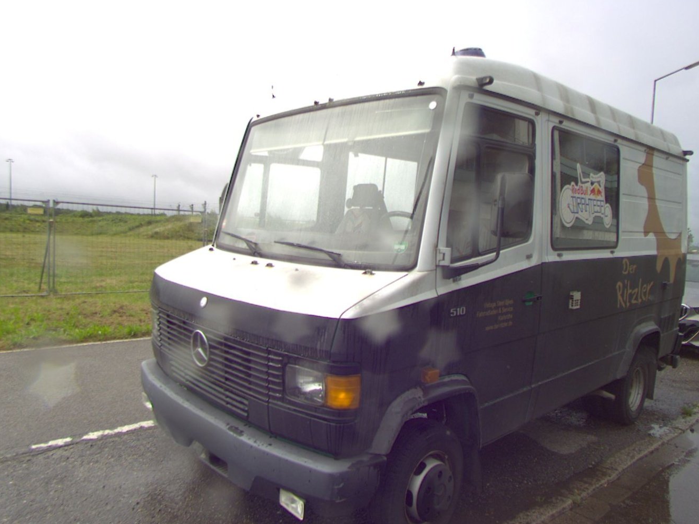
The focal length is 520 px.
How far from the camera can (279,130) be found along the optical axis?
371cm

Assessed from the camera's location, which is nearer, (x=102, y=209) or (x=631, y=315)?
(x=631, y=315)

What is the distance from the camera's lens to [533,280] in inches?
128

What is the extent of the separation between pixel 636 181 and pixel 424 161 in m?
1.87

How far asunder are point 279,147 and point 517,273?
5.85 ft

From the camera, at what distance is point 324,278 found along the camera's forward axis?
261cm

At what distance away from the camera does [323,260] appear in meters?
2.87

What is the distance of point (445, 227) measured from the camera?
266cm

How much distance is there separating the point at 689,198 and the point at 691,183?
154 millimetres

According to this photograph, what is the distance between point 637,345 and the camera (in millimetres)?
5398

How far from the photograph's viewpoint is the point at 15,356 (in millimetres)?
5482

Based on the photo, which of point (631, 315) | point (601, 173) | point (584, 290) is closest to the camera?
point (584, 290)

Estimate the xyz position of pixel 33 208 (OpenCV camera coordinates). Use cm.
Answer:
(-628, -103, 995)

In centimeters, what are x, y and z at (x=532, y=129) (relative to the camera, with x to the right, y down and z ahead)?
(112, -79, 332)

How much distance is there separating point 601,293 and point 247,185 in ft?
8.92

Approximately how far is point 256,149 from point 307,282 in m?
1.63

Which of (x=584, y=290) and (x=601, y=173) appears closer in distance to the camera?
(x=584, y=290)

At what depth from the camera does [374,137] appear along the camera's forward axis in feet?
9.97

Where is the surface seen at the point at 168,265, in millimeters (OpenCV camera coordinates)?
(-1241, 23, 3491)

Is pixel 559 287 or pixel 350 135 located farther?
pixel 559 287

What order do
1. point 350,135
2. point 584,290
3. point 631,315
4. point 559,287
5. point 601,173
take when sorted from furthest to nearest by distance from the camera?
1. point 631,315
2. point 601,173
3. point 584,290
4. point 559,287
5. point 350,135

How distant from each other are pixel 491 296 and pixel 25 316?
712cm

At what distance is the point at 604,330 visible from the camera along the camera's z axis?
13.6ft
